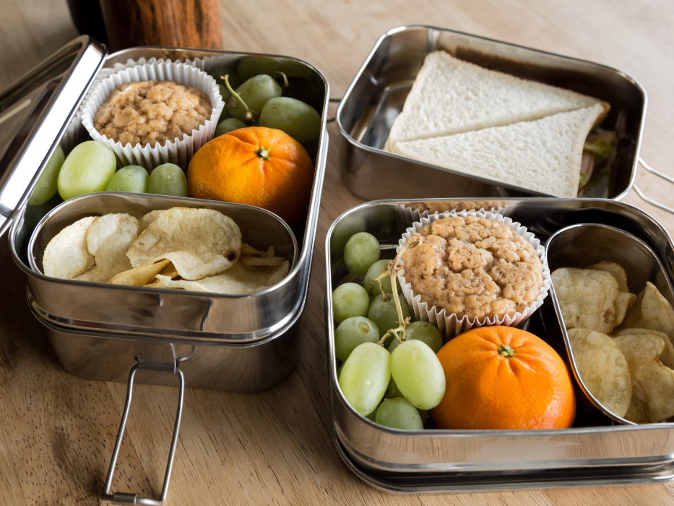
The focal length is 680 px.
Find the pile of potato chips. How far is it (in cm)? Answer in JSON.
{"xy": [162, 252], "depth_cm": 27.5}
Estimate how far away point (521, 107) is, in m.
0.415
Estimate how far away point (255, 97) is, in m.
0.356
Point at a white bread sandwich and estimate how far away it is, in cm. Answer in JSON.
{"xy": [517, 152], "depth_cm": 39.0}
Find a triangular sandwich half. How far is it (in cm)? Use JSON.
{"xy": [474, 100], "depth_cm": 42.2}
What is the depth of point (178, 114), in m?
0.343
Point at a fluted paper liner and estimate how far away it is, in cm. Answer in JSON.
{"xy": [467, 322], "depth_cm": 28.7}
